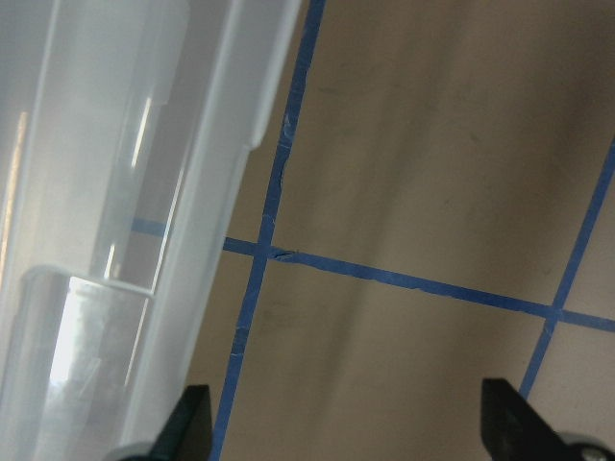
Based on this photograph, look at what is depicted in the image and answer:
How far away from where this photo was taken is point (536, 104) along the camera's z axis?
0.315 metres

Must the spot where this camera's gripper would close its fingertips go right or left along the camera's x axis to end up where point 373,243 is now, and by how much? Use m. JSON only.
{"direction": "right", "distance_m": 0.035}

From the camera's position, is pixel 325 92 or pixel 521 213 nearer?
pixel 325 92

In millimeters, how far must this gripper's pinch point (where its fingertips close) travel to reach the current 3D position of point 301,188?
179

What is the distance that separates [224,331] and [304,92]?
183mm

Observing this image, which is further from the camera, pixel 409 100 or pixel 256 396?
pixel 256 396

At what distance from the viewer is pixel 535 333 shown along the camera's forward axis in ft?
1.174

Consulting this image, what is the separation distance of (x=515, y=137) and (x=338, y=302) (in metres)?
0.175

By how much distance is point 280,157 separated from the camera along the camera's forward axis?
309 mm

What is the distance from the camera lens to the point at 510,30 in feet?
0.991

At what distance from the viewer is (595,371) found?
0.370m

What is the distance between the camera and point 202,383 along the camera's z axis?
0.344 meters

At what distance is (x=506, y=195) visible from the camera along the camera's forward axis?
329 mm

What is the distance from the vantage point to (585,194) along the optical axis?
333 mm

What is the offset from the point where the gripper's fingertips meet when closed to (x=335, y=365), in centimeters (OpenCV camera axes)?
(0.9, 4.8, 19.0)

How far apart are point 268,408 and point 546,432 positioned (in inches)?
10.84

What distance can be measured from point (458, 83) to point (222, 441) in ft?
1.066

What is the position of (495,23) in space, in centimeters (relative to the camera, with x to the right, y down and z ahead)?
(12.5, -14.0, 30.0)

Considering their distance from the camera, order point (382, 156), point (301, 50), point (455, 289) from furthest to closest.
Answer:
point (455, 289), point (382, 156), point (301, 50)

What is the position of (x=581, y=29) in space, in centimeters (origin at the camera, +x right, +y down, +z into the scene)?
(18.7, -13.9, 30.5)

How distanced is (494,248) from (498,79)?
0.122 m

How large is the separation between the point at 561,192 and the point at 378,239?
0.463 feet

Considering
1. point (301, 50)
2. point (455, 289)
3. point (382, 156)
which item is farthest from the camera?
point (455, 289)

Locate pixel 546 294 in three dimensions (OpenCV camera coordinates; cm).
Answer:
(18.6, 5.0, 35.0)

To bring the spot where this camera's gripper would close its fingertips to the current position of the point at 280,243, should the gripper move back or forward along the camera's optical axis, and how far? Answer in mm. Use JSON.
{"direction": "forward", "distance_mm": 164}

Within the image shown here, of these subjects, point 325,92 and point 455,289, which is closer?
point 325,92

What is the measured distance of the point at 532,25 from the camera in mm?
302
